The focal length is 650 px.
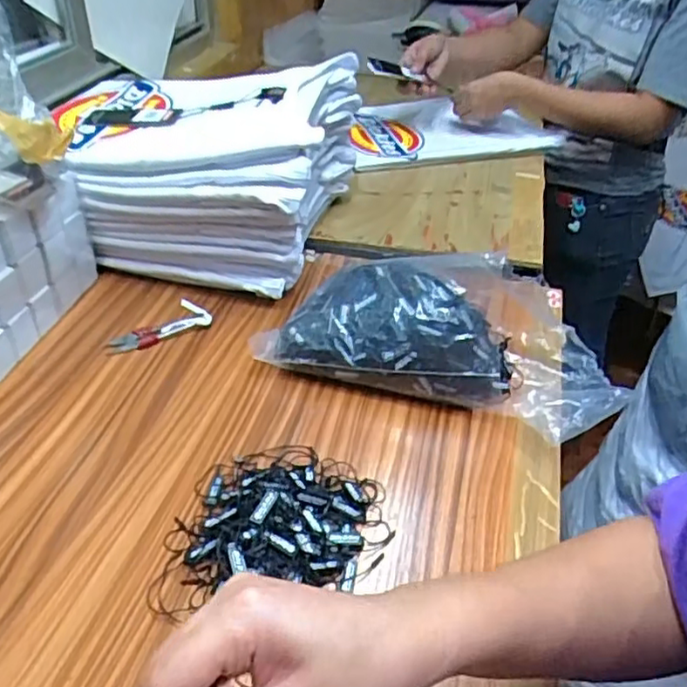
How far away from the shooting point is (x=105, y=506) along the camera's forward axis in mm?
492

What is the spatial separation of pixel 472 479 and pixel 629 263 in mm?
829

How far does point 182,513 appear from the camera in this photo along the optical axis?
48.9 centimetres

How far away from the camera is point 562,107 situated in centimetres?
102.2

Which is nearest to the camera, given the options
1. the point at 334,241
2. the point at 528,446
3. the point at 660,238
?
the point at 528,446

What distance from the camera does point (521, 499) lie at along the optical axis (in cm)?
51.3

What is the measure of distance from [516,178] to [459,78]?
0.344 meters

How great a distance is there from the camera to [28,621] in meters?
0.419

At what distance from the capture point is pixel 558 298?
730 millimetres

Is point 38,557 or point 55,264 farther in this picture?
point 55,264

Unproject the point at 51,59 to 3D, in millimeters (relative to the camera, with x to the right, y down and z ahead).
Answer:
(-428, -417, 955)

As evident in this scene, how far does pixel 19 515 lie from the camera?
485 millimetres

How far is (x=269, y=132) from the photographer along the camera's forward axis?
0.758 m

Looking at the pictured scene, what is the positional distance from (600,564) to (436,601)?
0.117 metres

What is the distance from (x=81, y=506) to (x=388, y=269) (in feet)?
1.088

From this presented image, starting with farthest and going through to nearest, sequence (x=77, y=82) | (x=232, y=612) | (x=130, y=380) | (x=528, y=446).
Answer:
1. (x=77, y=82)
2. (x=130, y=380)
3. (x=528, y=446)
4. (x=232, y=612)

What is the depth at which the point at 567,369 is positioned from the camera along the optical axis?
24.64 inches

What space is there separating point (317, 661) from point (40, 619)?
267 mm

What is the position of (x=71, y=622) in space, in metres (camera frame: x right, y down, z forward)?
(-0.175, 0.180, 0.418)

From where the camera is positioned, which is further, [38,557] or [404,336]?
[404,336]

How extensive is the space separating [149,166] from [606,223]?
32.50 inches

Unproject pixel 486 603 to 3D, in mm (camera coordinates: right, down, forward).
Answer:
(64, 117, 292)
